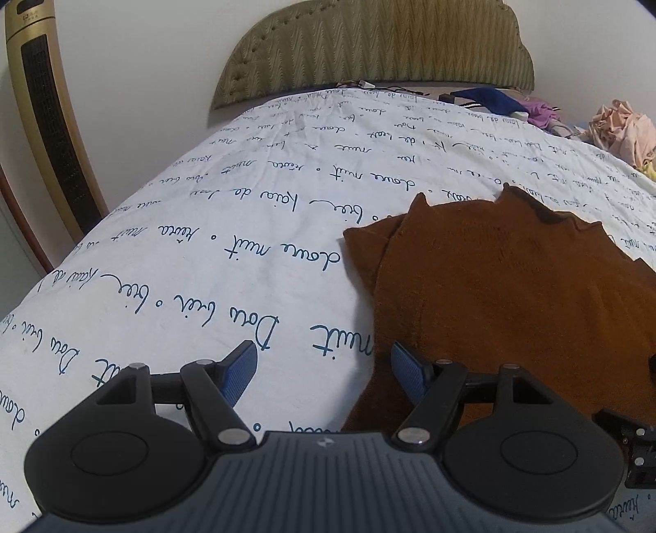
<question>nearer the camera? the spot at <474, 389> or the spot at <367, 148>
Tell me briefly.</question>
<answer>The spot at <474, 389>.</answer>
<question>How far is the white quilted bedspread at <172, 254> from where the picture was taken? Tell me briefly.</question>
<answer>Close to 224 millimeters.</answer>
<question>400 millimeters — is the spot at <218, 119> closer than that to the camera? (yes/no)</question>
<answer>no</answer>
